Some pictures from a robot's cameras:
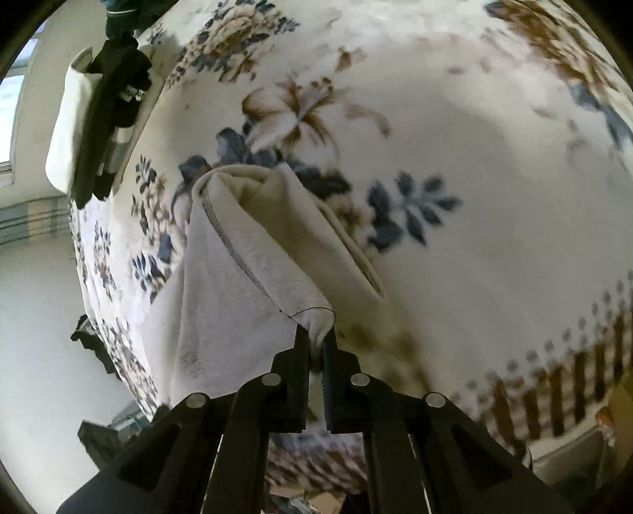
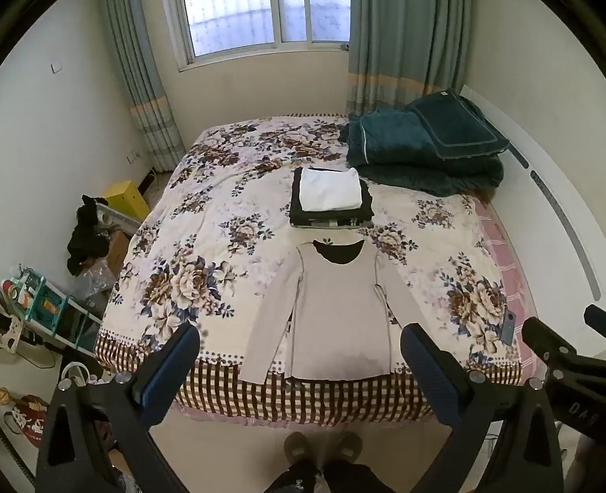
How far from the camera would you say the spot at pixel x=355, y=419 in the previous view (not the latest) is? roughly 6.2 cm
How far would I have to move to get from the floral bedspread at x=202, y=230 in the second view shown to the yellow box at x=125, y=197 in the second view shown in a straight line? roughly 102.6 cm
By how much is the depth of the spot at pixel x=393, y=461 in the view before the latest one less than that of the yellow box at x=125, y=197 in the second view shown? 136.2 cm
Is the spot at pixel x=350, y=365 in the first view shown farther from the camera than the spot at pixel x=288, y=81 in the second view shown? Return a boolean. false
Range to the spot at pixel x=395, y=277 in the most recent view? roughly 78.2 cm
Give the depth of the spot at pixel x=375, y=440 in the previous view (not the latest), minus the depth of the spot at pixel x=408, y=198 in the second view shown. -96.6 cm
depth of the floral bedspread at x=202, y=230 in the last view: roughly 93.8 cm
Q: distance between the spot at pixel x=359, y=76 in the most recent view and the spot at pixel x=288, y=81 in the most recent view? roughly 51.3 cm
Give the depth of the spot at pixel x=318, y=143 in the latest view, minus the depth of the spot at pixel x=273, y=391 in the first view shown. 120.2 cm
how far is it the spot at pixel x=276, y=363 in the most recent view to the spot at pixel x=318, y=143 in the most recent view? roughly 111.8 cm
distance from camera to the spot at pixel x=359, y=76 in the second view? roughly 133.1 cm
